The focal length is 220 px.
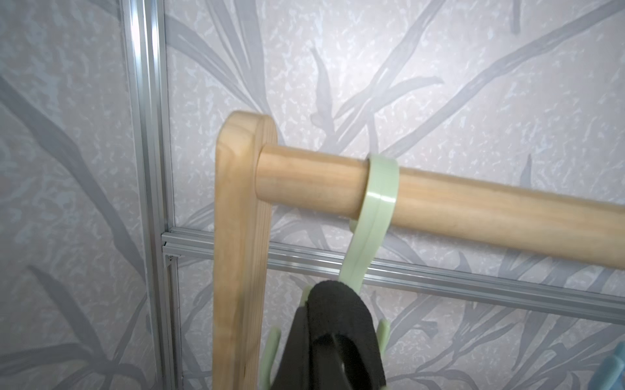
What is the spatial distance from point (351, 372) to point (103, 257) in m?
0.36

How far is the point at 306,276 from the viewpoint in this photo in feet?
1.32

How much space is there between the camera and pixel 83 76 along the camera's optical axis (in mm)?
237

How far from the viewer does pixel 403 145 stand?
1.095ft

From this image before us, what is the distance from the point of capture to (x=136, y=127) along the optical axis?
0.30 m

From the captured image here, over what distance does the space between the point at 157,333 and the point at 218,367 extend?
0.39 meters

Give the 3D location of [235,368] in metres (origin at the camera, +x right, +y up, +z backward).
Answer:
(-0.043, -0.094, -0.126)

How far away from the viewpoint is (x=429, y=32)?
29.1cm

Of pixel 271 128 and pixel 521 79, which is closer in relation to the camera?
pixel 271 128

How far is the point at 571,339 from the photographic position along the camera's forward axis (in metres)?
0.42

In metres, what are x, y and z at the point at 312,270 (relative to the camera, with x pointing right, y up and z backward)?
(0.002, -0.120, -0.367)

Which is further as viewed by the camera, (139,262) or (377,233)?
(139,262)

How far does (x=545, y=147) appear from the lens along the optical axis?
32.5 cm

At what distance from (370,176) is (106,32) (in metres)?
0.35

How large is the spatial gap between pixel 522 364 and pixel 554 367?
0.203 ft

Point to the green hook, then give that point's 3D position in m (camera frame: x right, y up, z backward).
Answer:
(375, 202), at (0.028, -0.003, -0.096)

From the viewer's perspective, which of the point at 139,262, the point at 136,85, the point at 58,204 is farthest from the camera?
the point at 139,262

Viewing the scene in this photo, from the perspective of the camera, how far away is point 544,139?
32.3 cm
